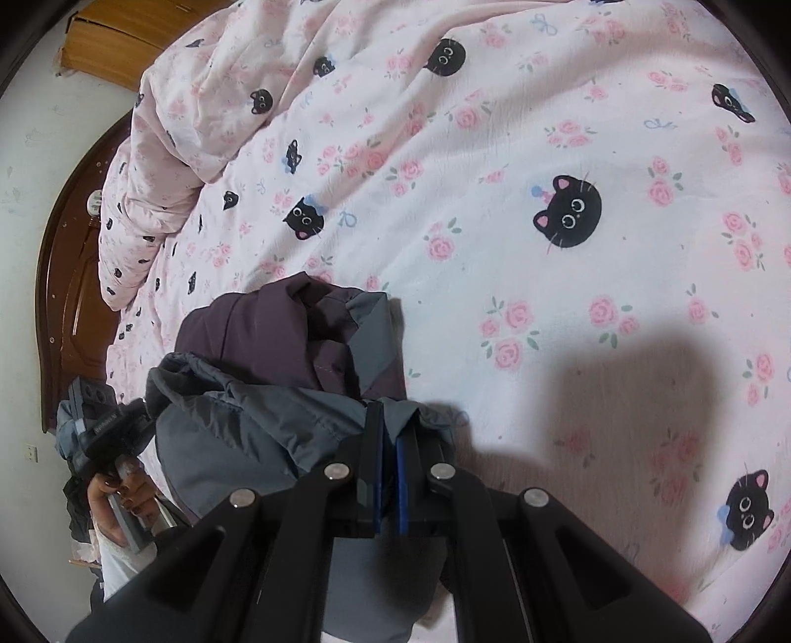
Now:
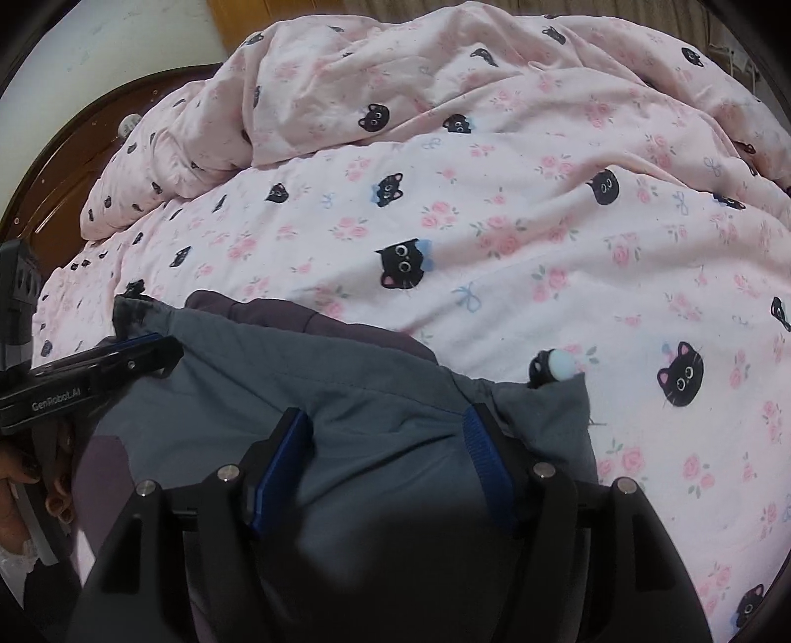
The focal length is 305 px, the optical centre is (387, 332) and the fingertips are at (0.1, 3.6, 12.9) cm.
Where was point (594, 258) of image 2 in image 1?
[443, 135]
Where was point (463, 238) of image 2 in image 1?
[332, 178]
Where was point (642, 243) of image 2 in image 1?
[489, 95]
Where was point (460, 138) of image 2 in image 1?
[325, 81]
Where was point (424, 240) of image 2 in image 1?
[309, 195]
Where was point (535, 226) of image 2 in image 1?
[388, 134]
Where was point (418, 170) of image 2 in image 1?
[306, 128]
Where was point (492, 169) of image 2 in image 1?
[354, 96]
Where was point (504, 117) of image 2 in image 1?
[351, 40]
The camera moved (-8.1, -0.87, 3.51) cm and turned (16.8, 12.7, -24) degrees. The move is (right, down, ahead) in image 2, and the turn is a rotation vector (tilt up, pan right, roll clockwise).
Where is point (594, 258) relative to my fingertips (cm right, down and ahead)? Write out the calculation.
Same point in image 1: (443, 135)
Lens distortion: too large to triangulate
Estimated depth ≈ 13.1 cm
Right of the camera ≈ 11.0 cm
Down from the camera ≈ -3.9 cm
Offset = (right, down, depth) - fingertips = (11.0, -3.9, 13.1) - (0.1, 3.6, 12.9) = (10.9, -7.5, 0.2) cm
Would the fingertips close on that exact spot? no
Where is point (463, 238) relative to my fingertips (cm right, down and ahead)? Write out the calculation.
Same point in image 1: (332, 178)
Lens distortion: noticeable, but triangulation still works here
With the camera's turn undone = (332, 178) rotated by (-16.8, -12.7, 24) degrees = (317, 251)
Shift in x = 317 - 463 = -146 px
Pixels from centre = 317 - 387 = -70 px
Depth = (focal length * move right - pixels from centre * move ahead) / shift = (305 * (-8.1) - (-70) * 3.51) / (-146) = (-2470.5 - (-245.7)) / (-146) = -2224.8 / (-146) = 15.2 cm
Right of the camera ≈ 4.0 cm
Down from the camera ≈ -5.0 cm
Offset = (right, down, depth) - fingertips = (4.0, -5.0, 15.2) - (0.1, 3.6, 12.9) = (3.9, -8.6, 2.3) cm
Would the fingertips close on that exact spot? no
